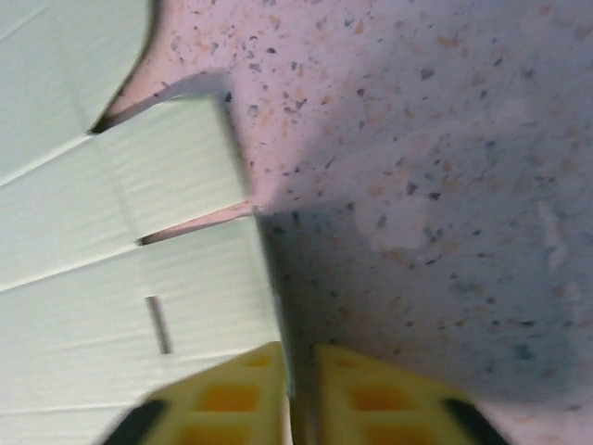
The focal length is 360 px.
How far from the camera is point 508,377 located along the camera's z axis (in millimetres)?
84

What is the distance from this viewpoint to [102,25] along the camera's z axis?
121 mm

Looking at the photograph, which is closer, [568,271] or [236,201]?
[568,271]

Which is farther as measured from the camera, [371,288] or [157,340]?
[157,340]

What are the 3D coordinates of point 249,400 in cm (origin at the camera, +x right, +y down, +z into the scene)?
(-0.9, 3.4, 7.1)

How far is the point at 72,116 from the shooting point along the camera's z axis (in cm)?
13.0

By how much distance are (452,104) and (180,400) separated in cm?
8.3

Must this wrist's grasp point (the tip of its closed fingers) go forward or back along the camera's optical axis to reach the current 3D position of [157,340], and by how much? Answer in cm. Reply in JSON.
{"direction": "forward", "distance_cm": 3.4}

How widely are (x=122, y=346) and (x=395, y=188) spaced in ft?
0.371

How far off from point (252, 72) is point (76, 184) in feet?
0.266

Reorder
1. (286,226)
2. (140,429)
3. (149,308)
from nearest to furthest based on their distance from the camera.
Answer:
(140,429) → (286,226) → (149,308)

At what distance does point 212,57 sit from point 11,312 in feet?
0.476

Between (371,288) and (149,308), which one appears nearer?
(371,288)

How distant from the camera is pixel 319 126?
96 mm

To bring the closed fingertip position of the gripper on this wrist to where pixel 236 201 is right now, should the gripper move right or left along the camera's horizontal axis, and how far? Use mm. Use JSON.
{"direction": "left", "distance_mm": 19}

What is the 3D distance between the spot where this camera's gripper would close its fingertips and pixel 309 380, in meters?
0.015

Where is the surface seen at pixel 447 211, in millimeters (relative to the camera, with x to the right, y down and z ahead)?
(35, -3, 85)

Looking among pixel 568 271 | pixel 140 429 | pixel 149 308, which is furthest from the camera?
pixel 149 308

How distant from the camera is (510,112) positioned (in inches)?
3.08

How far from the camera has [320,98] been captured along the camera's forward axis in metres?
0.095

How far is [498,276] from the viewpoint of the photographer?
3.25 inches

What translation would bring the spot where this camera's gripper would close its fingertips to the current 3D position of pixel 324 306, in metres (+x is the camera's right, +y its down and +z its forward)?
(0.006, -0.012, 0.008)

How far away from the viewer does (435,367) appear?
3.56 inches

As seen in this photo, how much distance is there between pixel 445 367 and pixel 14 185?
0.567ft

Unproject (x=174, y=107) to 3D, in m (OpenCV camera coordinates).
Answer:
(-0.038, -0.037, 0.112)

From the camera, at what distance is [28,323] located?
6.12 inches

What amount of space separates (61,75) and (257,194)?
0.091 metres
